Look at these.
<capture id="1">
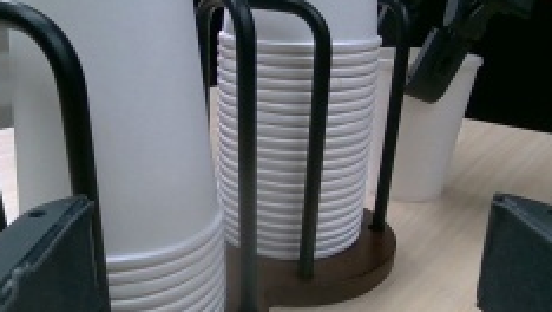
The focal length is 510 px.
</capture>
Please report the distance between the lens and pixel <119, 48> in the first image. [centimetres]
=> 14.2 centimeters
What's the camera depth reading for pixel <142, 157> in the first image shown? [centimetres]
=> 15.1 centimeters
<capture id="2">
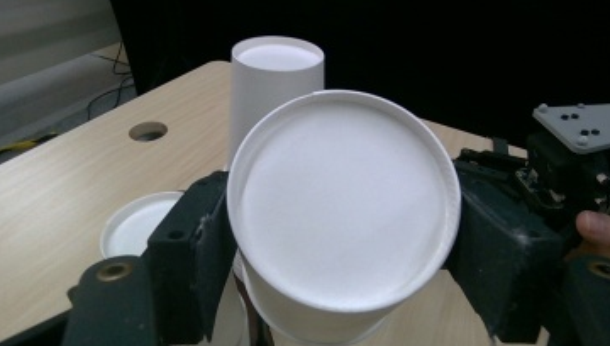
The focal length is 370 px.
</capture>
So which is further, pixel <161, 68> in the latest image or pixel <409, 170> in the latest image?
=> pixel <161, 68> in the latest image
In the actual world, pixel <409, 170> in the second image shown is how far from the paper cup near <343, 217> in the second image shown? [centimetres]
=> 2.0 centimeters
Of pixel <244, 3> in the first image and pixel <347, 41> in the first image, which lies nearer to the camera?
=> pixel <244, 3> in the first image
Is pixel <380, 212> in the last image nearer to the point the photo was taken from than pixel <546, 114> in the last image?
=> yep
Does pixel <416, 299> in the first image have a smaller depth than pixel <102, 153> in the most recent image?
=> yep
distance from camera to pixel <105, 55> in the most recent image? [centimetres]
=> 190.1 centimeters
